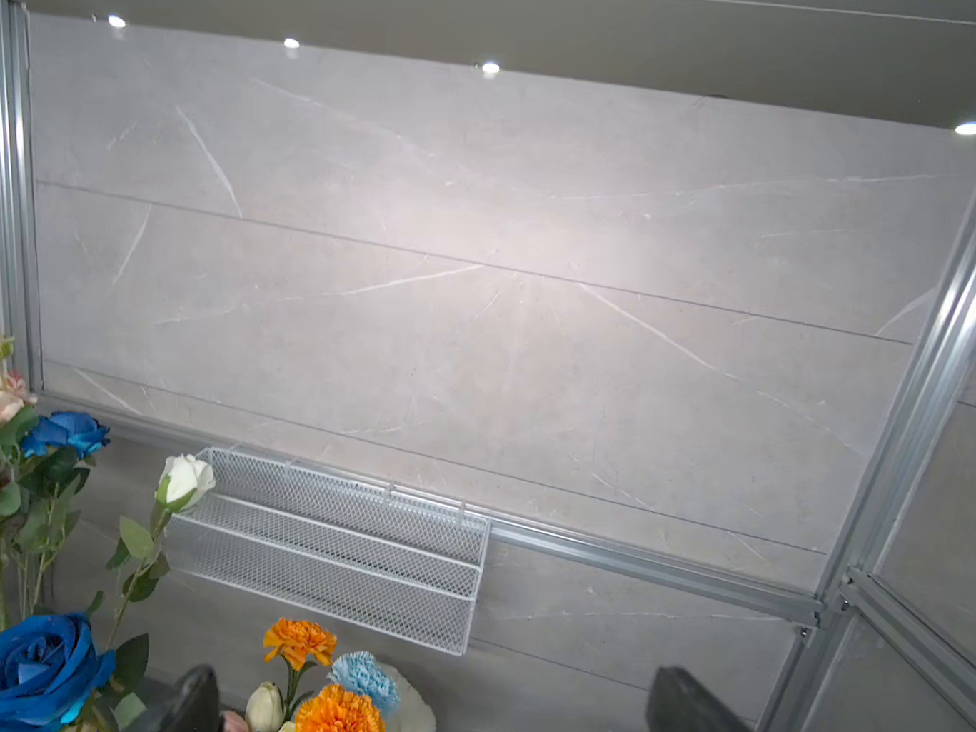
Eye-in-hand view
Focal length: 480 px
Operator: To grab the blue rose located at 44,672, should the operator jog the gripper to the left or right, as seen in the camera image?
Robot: Left
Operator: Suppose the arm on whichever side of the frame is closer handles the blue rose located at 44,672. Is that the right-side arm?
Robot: No
